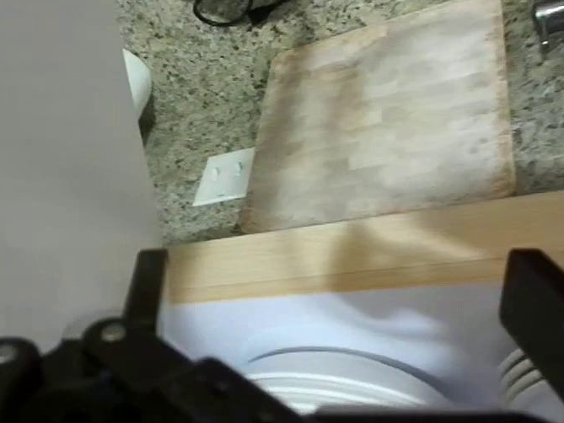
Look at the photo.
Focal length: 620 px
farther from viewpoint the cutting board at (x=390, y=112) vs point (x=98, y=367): the cutting board at (x=390, y=112)
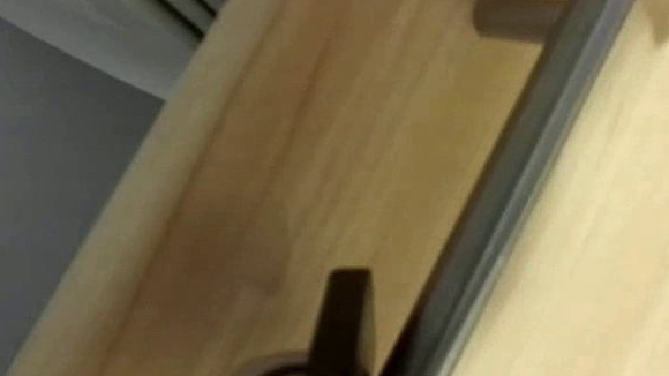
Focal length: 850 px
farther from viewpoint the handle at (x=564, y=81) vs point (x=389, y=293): point (x=389, y=293)
